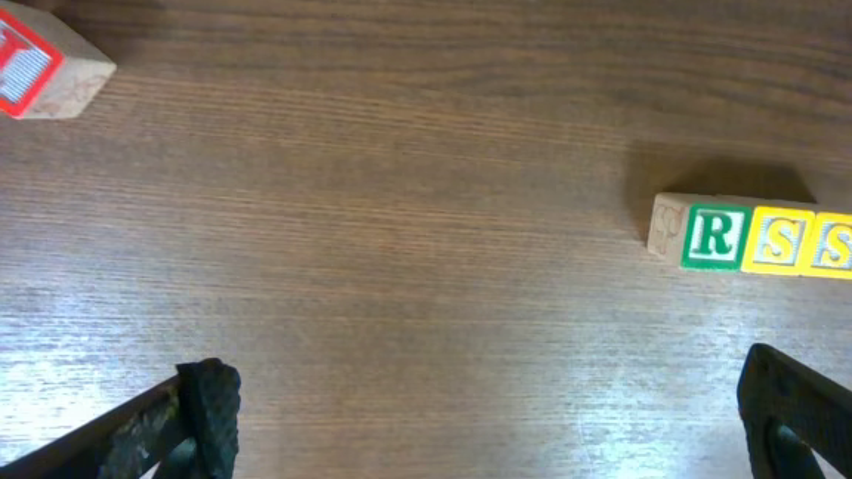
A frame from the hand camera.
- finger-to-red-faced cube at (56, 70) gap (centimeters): 18.1
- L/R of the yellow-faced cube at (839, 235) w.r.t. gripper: right
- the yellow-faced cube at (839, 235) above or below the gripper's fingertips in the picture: above
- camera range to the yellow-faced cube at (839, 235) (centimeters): 21.7
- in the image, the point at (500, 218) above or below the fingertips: above
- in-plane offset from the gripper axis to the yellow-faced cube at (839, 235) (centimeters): 16.7 to the right, then 3.3 down
